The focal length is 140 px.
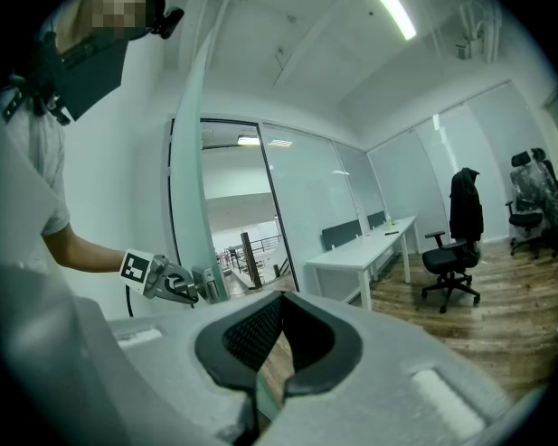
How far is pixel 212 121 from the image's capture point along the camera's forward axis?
1.088 m

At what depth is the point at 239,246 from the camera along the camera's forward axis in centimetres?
326.1

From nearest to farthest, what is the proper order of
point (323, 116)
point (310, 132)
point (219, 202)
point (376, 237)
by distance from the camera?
point (376, 237)
point (310, 132)
point (323, 116)
point (219, 202)

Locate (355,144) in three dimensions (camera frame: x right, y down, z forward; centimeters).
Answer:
(149.8, -155.7, 222.2)

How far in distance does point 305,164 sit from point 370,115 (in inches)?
87.40

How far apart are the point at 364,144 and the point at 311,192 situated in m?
2.142

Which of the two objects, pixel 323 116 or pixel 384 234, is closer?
pixel 384 234

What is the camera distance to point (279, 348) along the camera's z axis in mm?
1076

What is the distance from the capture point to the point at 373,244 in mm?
1112

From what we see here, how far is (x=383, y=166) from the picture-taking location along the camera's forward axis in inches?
86.54

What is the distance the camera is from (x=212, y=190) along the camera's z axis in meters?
2.622

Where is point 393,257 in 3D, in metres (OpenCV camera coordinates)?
(2.309, 0.716, 2.207)

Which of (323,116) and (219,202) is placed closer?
(323,116)

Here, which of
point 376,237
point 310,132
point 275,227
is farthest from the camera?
point 275,227

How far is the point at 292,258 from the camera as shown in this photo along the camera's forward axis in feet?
4.004

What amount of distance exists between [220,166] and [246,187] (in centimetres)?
74.7

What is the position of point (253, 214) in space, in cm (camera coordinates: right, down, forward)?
(-61.7, -20.8, 328.7)

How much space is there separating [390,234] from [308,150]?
4.572ft

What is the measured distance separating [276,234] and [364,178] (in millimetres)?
2544

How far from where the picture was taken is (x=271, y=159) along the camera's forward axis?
1.305 metres

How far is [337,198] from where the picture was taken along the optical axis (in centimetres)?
165.2

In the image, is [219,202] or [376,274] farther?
[219,202]

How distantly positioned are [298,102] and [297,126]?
66.9cm
